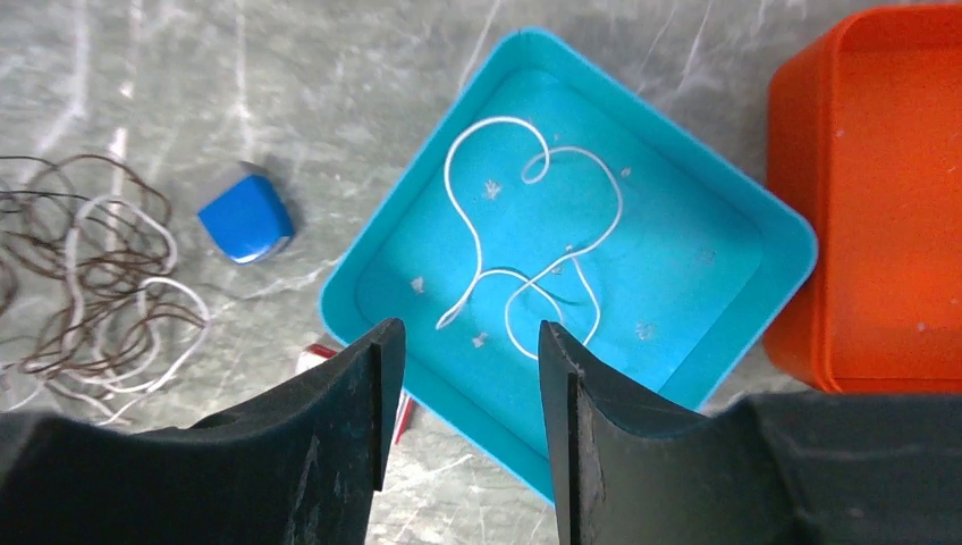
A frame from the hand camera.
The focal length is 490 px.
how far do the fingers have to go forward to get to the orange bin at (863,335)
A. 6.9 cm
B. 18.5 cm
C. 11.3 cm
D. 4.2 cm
A
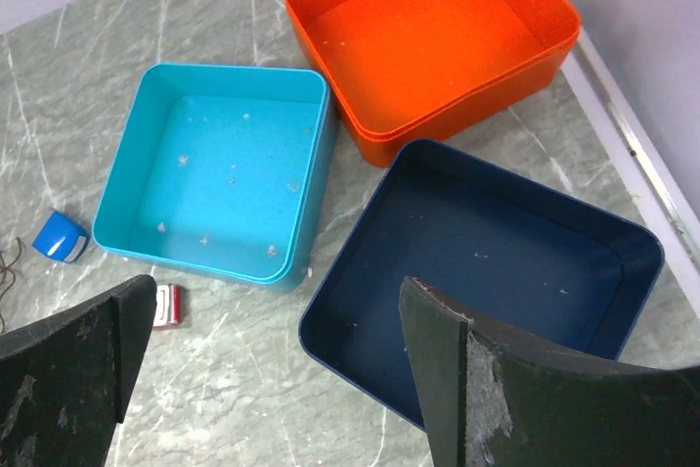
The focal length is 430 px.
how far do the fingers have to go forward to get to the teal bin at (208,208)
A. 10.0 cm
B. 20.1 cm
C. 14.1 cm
B
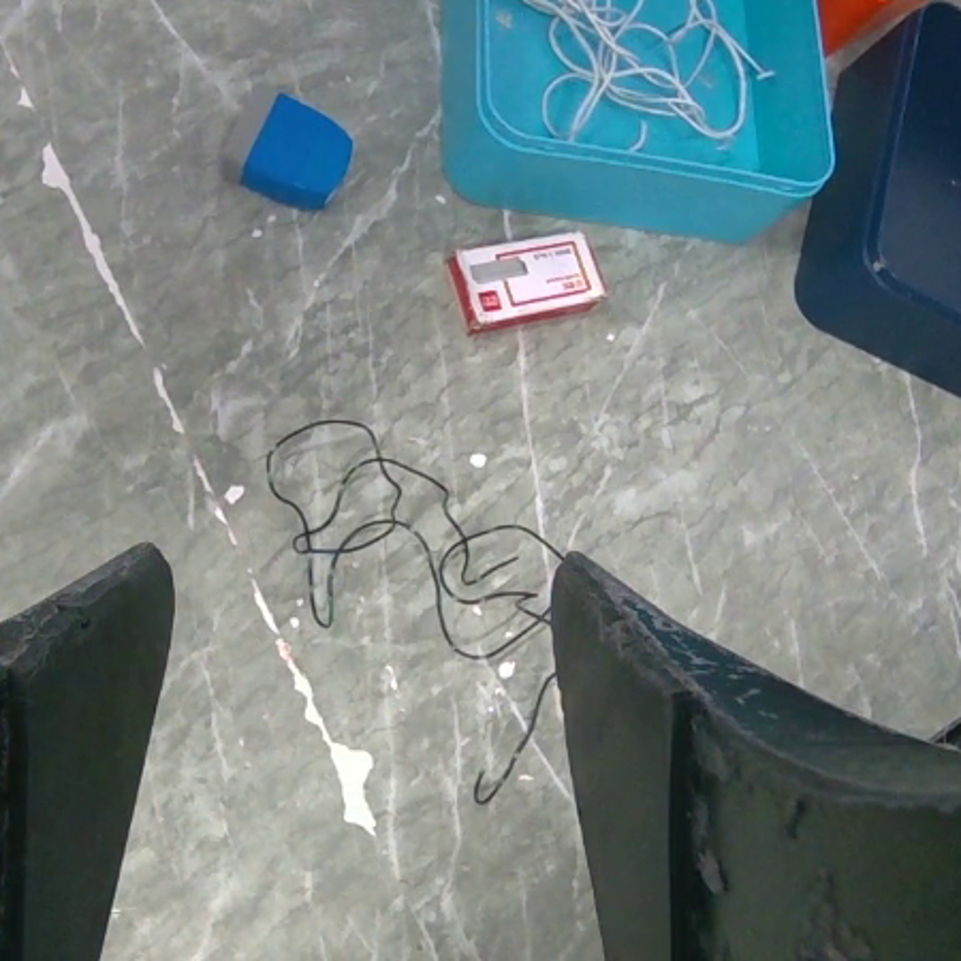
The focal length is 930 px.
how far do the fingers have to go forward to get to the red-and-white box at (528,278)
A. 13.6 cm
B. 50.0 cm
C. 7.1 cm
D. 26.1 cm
D
